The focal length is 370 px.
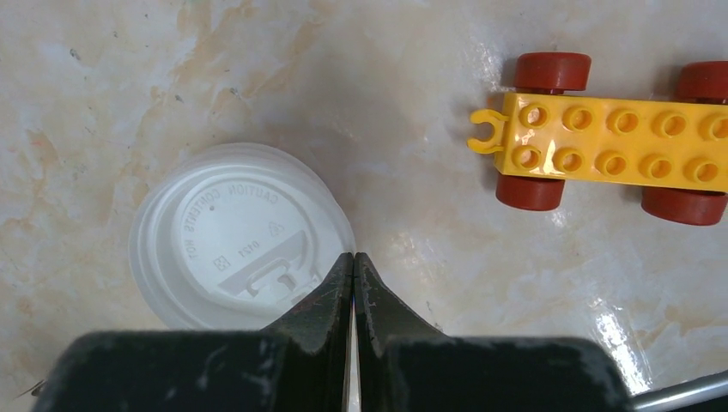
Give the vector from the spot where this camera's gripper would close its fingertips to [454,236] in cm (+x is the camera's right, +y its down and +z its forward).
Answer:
(5.0, -0.6, 4.0)

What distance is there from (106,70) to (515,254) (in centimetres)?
22.7

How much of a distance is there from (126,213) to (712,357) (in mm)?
326

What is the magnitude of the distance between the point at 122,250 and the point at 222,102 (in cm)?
11.1

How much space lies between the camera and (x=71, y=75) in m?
0.188

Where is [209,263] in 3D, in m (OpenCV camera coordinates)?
(-0.075, 0.027, 0.179)

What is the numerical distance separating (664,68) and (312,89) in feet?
0.500

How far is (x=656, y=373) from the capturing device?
0.654 ft

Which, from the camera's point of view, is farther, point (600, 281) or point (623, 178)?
point (600, 281)

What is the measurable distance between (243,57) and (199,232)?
8.5 cm

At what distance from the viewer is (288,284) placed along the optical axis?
18.0 centimetres

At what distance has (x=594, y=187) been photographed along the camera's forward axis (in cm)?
17.3

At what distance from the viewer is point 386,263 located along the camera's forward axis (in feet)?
0.651

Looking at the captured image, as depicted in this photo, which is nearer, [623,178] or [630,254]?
[623,178]

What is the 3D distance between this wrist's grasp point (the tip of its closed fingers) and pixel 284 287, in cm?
5.0

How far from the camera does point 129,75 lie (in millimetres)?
184

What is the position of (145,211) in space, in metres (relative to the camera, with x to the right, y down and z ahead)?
(-0.099, 0.001, 0.167)

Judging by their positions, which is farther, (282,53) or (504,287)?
(504,287)

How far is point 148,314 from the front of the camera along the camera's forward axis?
22.9 centimetres

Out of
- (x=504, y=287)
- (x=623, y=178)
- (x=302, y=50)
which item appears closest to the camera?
(x=623, y=178)

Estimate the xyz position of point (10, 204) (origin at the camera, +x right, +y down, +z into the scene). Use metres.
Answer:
(-0.209, -0.002, 0.217)

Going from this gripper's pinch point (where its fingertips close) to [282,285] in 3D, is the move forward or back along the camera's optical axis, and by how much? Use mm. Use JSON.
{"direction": "forward", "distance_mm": 31}

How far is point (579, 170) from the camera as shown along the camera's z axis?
0.142 m

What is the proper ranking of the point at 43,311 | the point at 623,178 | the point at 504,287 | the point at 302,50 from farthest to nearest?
the point at 43,311 > the point at 504,287 > the point at 302,50 > the point at 623,178

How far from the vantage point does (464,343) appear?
0.110 ft

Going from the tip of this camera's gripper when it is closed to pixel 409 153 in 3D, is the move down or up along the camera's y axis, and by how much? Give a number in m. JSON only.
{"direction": "up", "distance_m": 0.047}

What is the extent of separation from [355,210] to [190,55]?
110 millimetres
